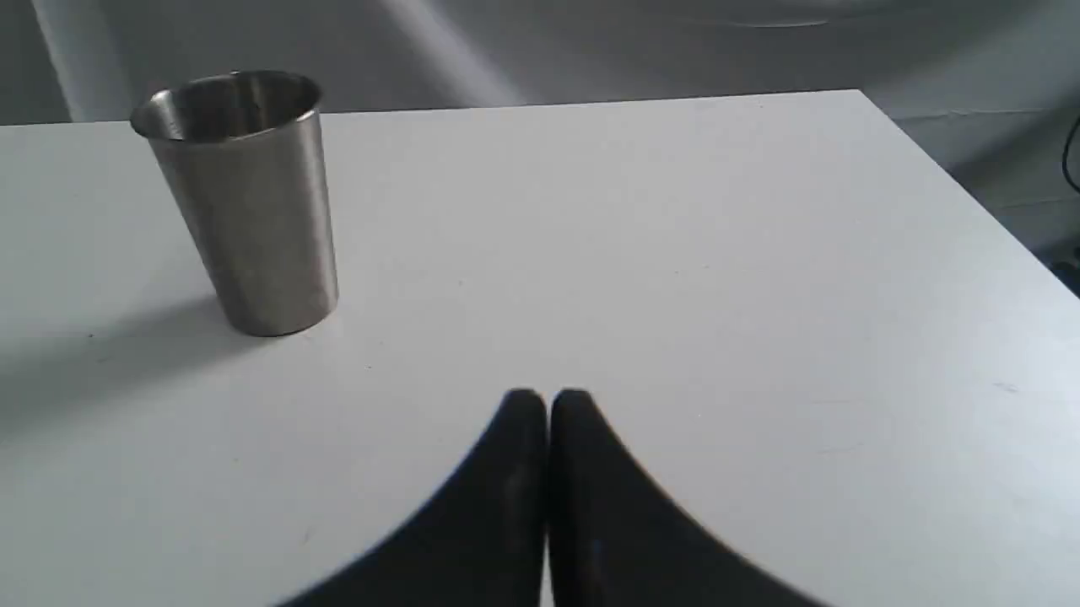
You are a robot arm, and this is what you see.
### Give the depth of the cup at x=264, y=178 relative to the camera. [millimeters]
It's about 355 millimeters away.

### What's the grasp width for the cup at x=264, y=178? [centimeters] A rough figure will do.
7 centimeters

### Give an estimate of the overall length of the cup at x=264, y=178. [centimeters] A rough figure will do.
I'd say 14 centimeters.

